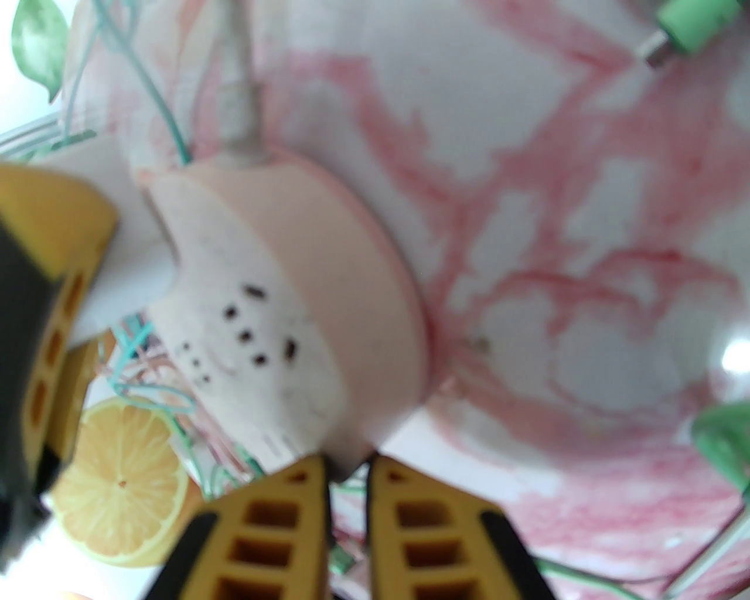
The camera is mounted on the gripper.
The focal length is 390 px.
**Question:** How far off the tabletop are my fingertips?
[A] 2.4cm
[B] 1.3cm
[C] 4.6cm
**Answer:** A

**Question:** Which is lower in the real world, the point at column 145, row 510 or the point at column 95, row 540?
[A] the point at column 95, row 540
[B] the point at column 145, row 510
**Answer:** B

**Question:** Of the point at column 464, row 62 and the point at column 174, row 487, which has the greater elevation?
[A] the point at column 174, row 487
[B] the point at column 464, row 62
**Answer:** A

